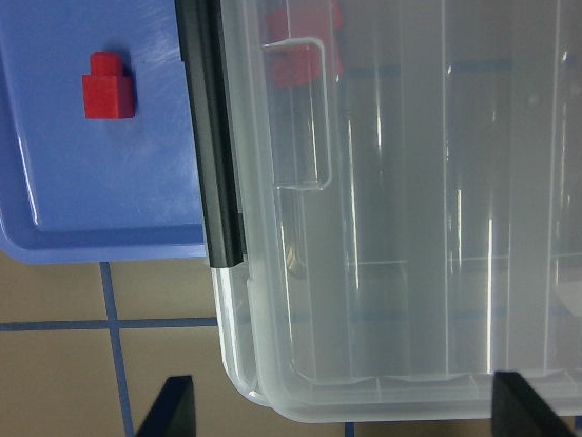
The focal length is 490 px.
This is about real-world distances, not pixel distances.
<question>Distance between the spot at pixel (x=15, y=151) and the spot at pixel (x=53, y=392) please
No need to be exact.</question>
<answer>Roughly 26 centimeters.</answer>
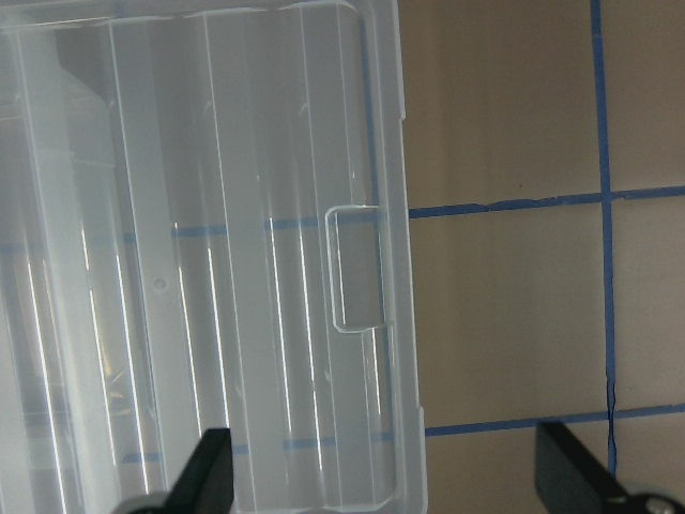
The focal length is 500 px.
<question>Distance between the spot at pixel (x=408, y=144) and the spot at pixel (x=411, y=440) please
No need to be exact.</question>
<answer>Roughly 29 centimeters.</answer>
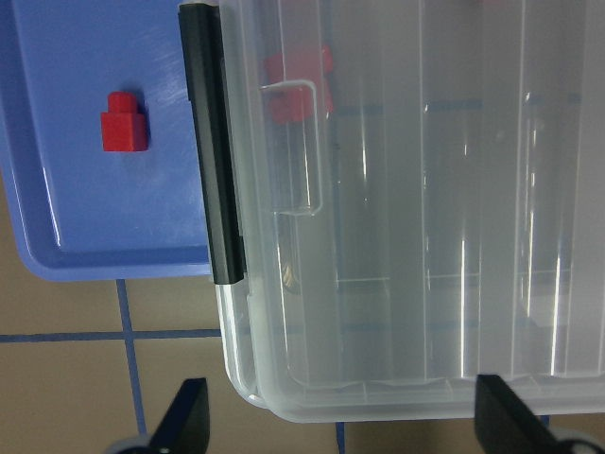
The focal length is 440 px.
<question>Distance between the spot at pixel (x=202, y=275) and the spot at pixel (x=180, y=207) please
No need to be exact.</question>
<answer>Roughly 8 centimeters.</answer>
